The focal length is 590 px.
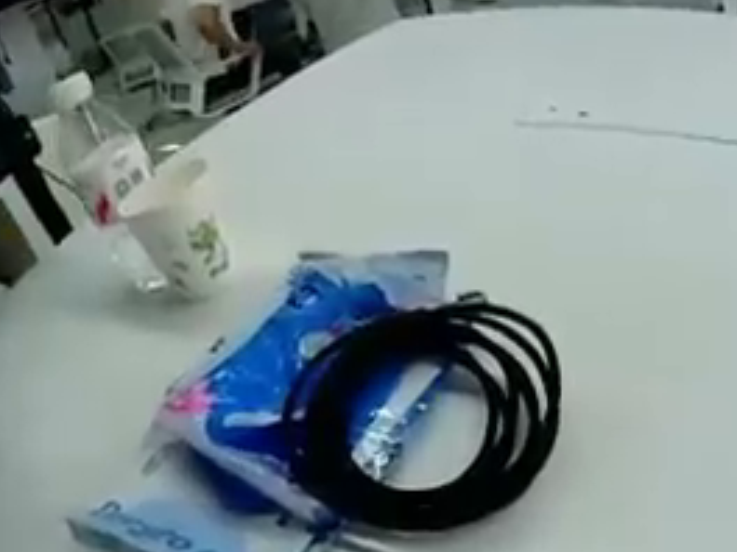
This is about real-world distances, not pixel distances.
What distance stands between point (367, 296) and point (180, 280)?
0.519 feet

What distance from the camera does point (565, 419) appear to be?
9.27 inches

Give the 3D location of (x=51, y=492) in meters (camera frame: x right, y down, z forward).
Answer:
(-0.181, 0.114, 0.283)

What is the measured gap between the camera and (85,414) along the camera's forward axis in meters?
0.33

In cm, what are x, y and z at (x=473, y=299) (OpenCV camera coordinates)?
(4.9, 1.0, 27.4)

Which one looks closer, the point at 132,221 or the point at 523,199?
the point at 132,221

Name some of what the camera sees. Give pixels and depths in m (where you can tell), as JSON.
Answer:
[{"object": "blue packet", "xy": [261, 439], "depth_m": 0.228}, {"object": "black cable", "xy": [434, 414]}]

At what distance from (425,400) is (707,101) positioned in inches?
17.40

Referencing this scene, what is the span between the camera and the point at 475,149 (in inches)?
19.17

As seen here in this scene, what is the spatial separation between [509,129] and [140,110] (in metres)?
4.58

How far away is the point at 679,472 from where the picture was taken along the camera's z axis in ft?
0.65

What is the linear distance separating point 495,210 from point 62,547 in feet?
1.09

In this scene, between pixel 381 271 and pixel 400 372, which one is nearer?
pixel 400 372

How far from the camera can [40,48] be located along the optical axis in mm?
4701

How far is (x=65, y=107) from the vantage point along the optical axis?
0.37m

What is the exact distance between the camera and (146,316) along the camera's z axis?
0.41 meters

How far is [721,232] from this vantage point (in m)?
0.31

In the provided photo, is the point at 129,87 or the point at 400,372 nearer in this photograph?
the point at 400,372
